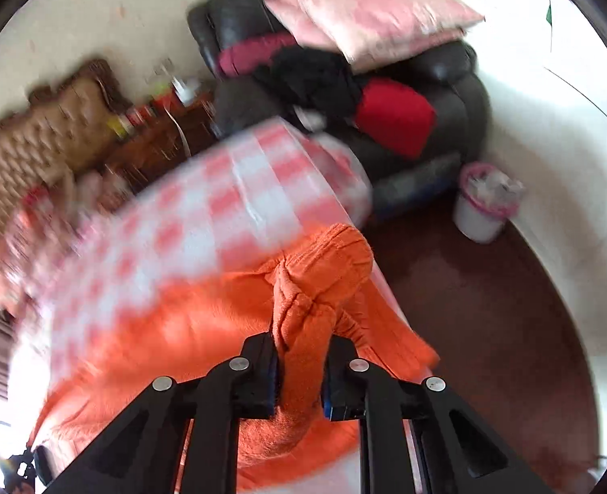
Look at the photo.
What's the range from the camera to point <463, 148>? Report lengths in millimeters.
About 674 mm
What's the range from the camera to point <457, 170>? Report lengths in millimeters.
About 754 mm
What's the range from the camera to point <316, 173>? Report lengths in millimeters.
About 337 mm
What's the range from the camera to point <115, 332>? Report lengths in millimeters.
About 287 mm
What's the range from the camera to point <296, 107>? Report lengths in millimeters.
About 605 mm
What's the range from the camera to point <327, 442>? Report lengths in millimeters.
About 160 mm
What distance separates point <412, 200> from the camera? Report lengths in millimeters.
About 817 mm
